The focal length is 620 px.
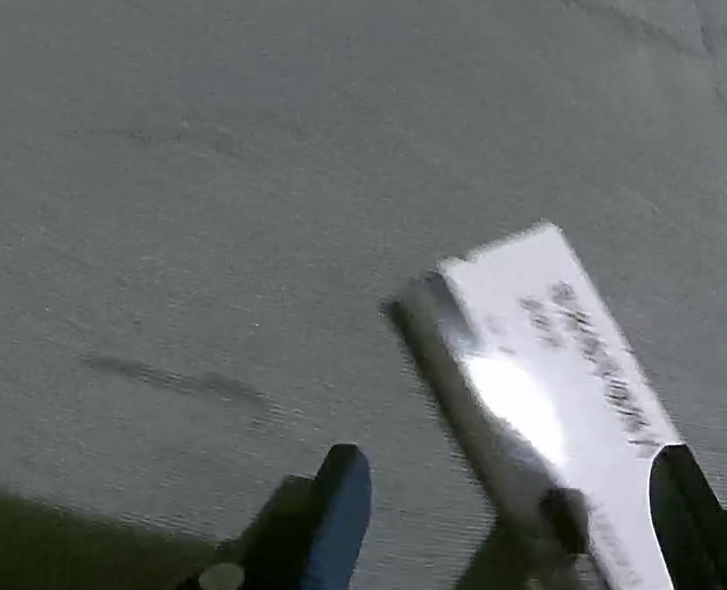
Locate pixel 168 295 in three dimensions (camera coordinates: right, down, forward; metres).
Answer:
(-0.052, 0.000, 0.159)

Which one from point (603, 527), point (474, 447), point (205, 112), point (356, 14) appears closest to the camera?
point (603, 527)

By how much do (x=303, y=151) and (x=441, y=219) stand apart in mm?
45

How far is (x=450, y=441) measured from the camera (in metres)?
0.154

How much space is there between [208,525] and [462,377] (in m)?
0.076

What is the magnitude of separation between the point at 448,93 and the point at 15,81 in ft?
0.480

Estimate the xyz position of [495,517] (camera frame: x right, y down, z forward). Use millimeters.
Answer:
(32, 57, 149)

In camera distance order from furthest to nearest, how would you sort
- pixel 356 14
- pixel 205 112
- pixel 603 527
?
pixel 356 14 → pixel 205 112 → pixel 603 527

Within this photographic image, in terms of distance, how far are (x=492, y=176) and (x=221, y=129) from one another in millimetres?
83

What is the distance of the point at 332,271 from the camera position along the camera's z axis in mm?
167

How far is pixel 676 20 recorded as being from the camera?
22.5cm

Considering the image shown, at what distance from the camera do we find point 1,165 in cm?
16.6

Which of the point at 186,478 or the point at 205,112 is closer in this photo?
the point at 186,478

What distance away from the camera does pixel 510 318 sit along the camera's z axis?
5.93 inches

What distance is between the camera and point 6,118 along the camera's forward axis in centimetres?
17.1

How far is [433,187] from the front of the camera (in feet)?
0.588

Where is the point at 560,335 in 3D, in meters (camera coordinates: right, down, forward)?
(0.049, 0.010, 0.151)

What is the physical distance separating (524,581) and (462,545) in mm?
19

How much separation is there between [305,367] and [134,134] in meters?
0.087

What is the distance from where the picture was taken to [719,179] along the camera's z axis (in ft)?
0.643

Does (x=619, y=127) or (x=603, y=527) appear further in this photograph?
(x=619, y=127)

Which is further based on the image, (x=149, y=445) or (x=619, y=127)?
(x=619, y=127)

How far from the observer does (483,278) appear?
154 mm
